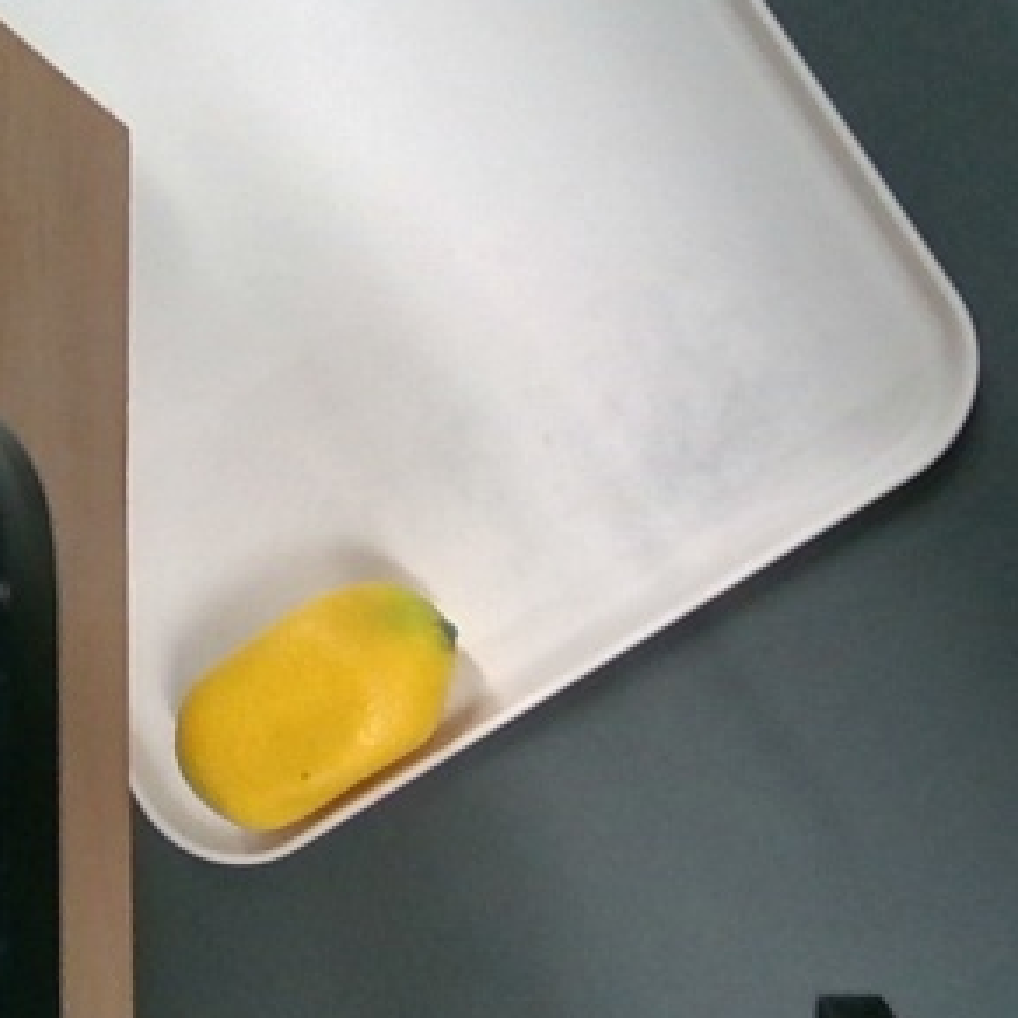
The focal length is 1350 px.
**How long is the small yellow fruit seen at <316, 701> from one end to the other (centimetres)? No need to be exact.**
8 cm.

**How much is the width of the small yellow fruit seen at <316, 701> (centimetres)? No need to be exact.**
5 cm.

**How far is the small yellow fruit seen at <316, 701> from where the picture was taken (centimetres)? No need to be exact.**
35 cm.

